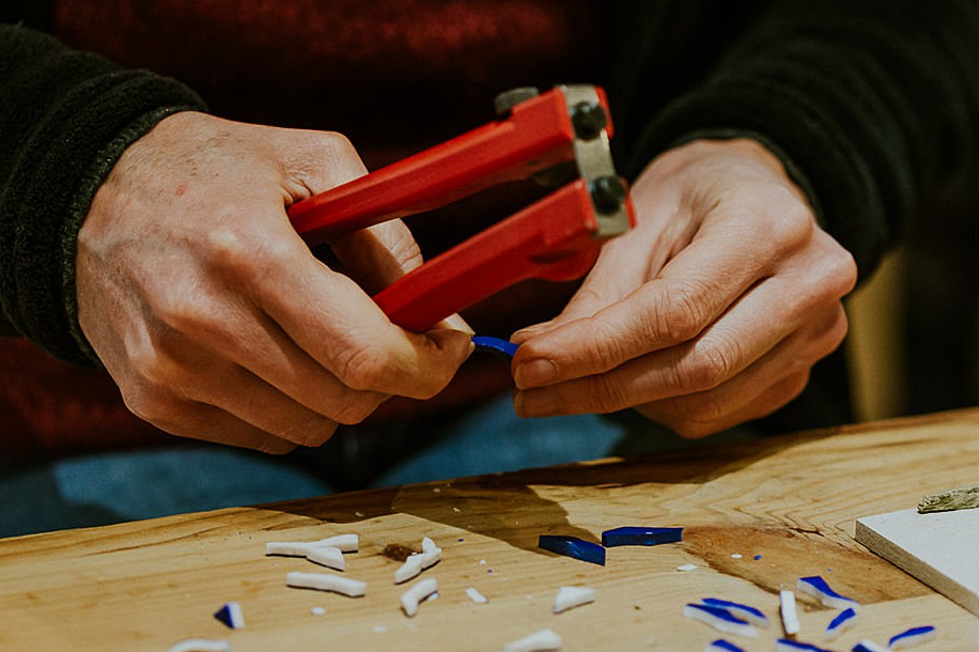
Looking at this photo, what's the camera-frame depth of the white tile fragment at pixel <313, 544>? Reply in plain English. The distance between the camera and the white tile fragment at pixel <313, 544> comes out to 76.2 cm.
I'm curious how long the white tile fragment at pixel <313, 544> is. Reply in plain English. The maximum extent of the white tile fragment at pixel <313, 544> is roughly 3.4 cm.
